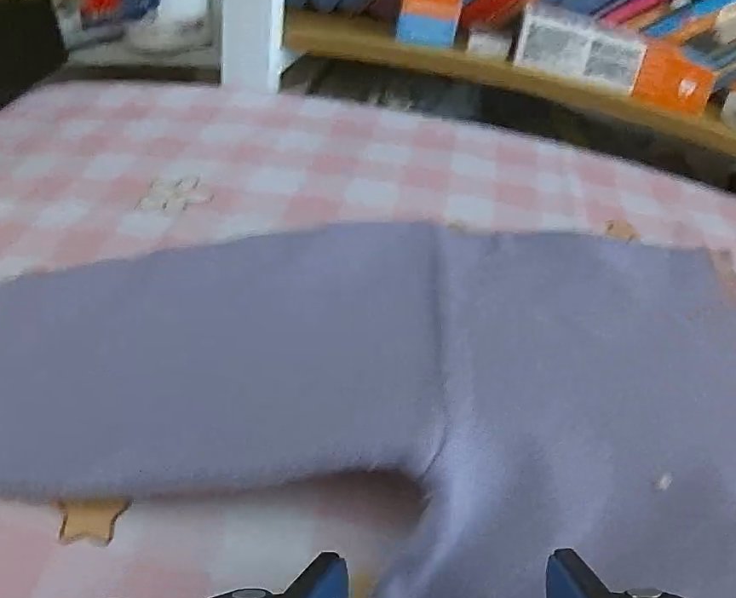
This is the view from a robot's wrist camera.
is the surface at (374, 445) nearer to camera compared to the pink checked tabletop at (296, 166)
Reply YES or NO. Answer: YES
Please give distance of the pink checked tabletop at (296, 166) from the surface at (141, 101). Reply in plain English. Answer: The distance is about 15.6 centimeters.
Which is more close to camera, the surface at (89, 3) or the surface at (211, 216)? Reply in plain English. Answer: The surface at (211, 216) sits closer.
